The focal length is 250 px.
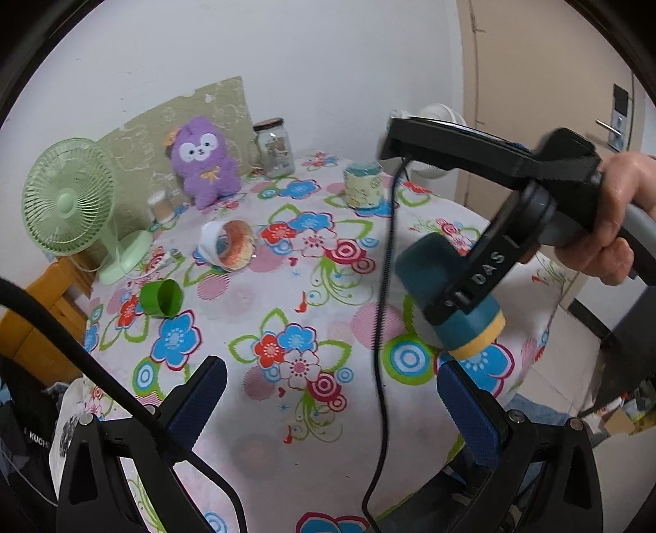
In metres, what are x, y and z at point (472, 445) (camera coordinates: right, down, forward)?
(0.054, 0.060, 0.070)

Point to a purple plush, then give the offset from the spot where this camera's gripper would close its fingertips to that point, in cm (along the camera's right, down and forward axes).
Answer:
(203, 160), offset (-28.3, -31.5, 33.3)

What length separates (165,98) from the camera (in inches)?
14.82

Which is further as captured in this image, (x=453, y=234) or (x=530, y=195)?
(x=453, y=234)

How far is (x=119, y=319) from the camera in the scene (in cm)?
32.1

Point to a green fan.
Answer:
[69, 209]

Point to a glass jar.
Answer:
(273,146)

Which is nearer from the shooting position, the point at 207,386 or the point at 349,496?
the point at 207,386

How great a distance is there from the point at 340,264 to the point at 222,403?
8.66 inches

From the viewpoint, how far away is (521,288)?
0.851ft

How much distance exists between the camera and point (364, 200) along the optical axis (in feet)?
1.290

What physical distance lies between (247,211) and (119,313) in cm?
31.8

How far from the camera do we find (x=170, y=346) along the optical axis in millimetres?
273

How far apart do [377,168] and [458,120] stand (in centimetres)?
53.6

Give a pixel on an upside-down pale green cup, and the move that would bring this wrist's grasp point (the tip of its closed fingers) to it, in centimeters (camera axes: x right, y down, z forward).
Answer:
(363, 184), offset (5.3, -19.3, 24.2)

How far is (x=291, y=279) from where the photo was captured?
323 millimetres

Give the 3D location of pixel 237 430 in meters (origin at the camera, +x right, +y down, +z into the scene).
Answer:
(-0.088, 0.137, 0.200)

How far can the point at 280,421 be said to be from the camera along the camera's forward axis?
0.204 m

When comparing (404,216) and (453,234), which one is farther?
(404,216)

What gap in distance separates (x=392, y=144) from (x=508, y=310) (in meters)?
0.234

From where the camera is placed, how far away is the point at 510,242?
0.330 feet
